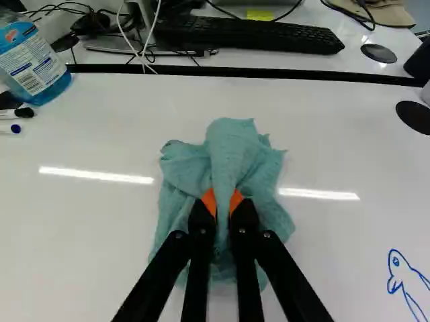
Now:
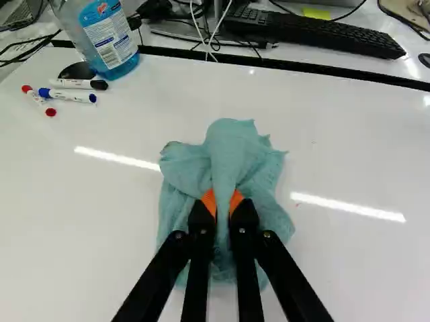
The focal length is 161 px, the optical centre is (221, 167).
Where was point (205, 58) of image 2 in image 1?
[143, 71]
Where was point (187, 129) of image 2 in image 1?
[114, 152]
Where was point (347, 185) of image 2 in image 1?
[279, 193]
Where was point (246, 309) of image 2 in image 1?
on the gripper
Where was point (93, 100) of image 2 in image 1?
[17, 131]
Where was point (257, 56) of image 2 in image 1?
[196, 64]
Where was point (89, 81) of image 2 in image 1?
[13, 110]
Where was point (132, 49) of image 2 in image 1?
[57, 71]
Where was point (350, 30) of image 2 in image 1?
[289, 29]
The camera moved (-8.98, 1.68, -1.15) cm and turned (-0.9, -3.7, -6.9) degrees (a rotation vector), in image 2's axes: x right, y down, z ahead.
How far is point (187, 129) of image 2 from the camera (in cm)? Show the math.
Match in image 1: (114, 152)
Lens distortion: small
Corrected for the turn = (114, 152) rotated by (0.9, 3.7, 6.9) degrees = (131, 138)
Parallax in x = 131 - 187 = -56 px
Pixels from centre = 131 - 221 = -90 px
Depth = (focal length · move right - pixels from centre · move ahead) / parallax = (161 · (-8.98) - (-90) · (-1.15)) / (-56) = (-1445.78 - 103.5) / (-56) = -1549.28 / (-56) = 27.7 cm
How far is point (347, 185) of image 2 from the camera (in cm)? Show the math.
Match in image 1: (279, 193)
Lens distortion: small
Corrected for the turn = (279, 193) rotated by (0.9, 3.7, 6.9) degrees = (287, 199)
Parallax in x = 287 - 347 = -60 px
Pixels from centre = 287 - 221 = 66 px
Depth = (focal length · move right - pixels from centre · move ahead) / parallax = (161 · (-8.98) - 66 · (-1.15)) / (-60) = (-1445.78 - (-75.9)) / (-60) = -1369.88 / (-60) = 22.8 cm
